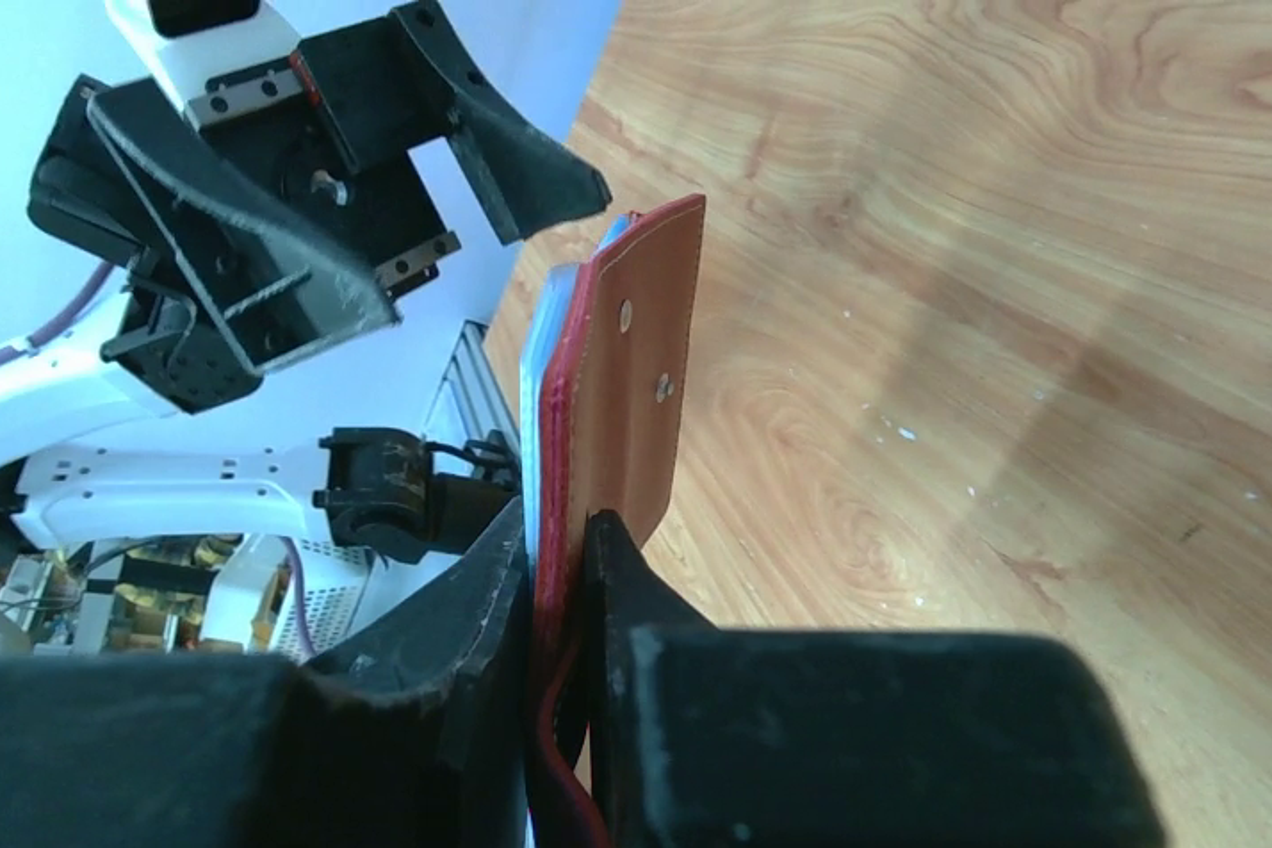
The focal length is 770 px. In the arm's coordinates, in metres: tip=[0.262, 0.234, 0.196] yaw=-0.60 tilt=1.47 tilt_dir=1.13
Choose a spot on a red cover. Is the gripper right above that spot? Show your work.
Red cover: pixel (611, 383)
Spot straight below the gripper: (1077, 630)
Error right in the picture ≈ 0.018 m, after correcting for the viewing angle (in raw pixels, the point is left of the landing spot)
Error up in the picture ≈ 0.021 m
Picture right, in the arm's axes = (cos(yaw), sin(yaw)) = (cos(-0.60), sin(-0.60)) = (0.825, -0.565)
Picture up, in the arm's axes = (-sin(yaw), cos(yaw)) = (0.565, 0.825)
Move = error right × picture right + error up × picture up = 0.018 × (0.825, -0.565) + 0.021 × (0.565, 0.825) = (0.027, 0.007) m
New position = tip + move = (0.262, 0.234) + (0.027, 0.007) = (0.289, 0.241) m
Length of the move = √(0.027² + 0.007²) = 0.028 m
Lined up (within 0.02 m)? 0.028 ≥ 0.02, so no
